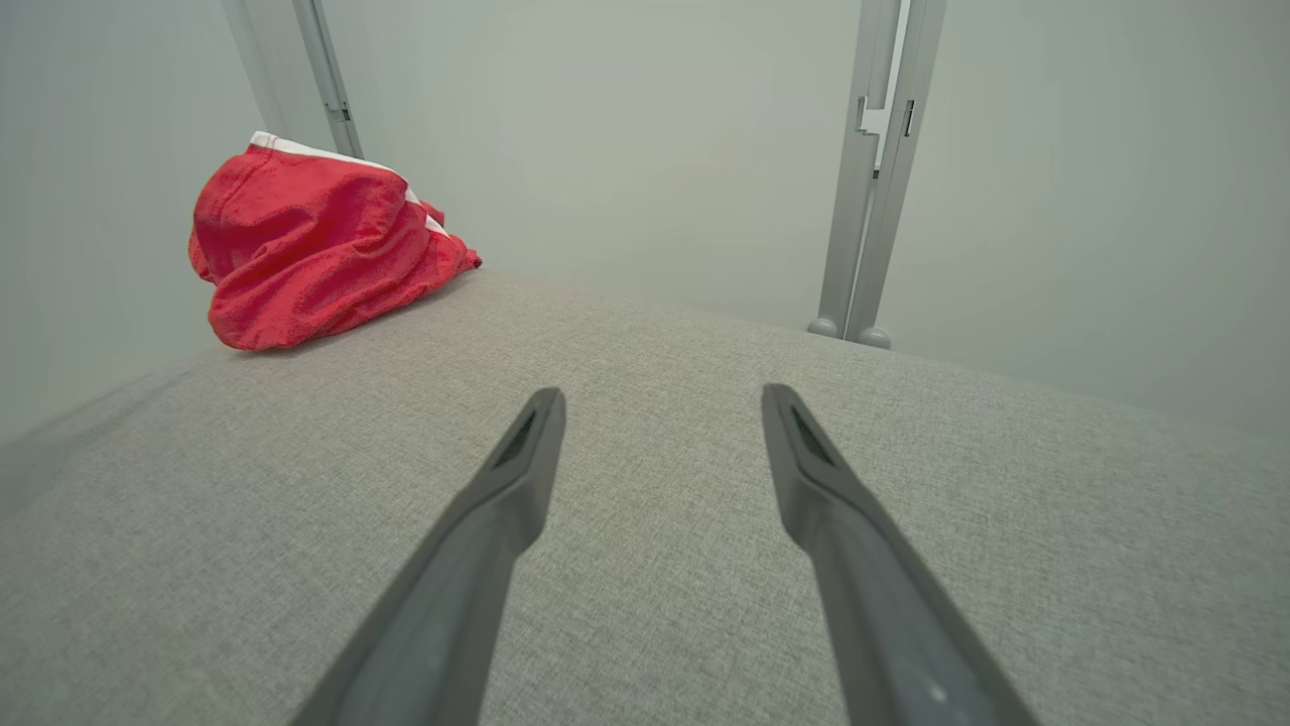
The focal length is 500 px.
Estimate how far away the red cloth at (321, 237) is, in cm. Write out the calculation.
Real size ≈ 16.2 cm
Endpoints: (279, 139), (359, 324)
Apparent size = sqrt((359 - 279)^2 + (324 - 139)^2) = 202 px
Depth = focal length * real size / apparent size = 500 * 16.2 / 202 = 40.1 cm
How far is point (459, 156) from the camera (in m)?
0.887
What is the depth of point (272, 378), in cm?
33.4
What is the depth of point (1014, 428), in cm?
25.8
